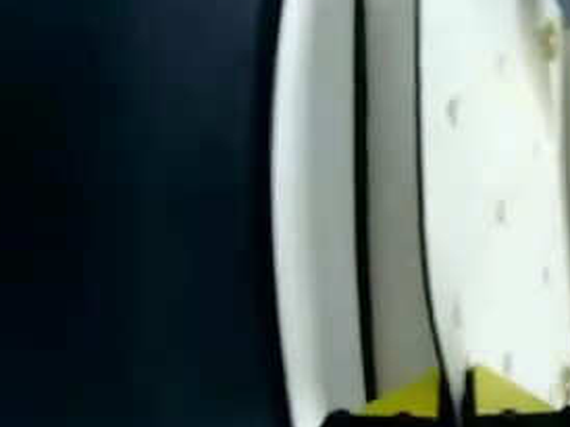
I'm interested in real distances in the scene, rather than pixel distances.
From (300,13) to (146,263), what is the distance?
9.4cm

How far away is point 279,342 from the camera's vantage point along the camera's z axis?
140mm

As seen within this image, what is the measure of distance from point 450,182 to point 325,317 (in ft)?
0.193

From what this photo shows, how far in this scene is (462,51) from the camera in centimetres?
11.6

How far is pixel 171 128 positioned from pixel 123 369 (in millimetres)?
69

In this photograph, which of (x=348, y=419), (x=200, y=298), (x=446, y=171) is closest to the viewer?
(x=348, y=419)

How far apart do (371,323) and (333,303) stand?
0.54 inches

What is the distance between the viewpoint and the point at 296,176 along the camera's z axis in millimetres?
140

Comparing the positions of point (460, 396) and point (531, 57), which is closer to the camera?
point (460, 396)

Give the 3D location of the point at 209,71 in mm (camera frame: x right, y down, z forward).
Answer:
(-27, -44, 137)

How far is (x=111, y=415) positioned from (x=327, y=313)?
2.99 inches

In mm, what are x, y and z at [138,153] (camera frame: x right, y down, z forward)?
(-44, -16, 124)

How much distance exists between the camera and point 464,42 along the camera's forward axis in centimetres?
11.7

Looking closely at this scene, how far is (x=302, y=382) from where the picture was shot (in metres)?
0.133

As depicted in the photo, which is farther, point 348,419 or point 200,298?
point 200,298

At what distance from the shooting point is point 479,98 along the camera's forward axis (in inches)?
4.69

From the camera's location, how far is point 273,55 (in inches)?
5.84

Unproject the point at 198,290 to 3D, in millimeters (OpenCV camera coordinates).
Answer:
(-27, 22, 130)

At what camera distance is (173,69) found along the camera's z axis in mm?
131

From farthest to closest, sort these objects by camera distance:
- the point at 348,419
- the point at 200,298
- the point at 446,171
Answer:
the point at 200,298 > the point at 446,171 > the point at 348,419

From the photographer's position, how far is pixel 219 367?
0.129 metres

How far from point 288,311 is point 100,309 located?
58 millimetres
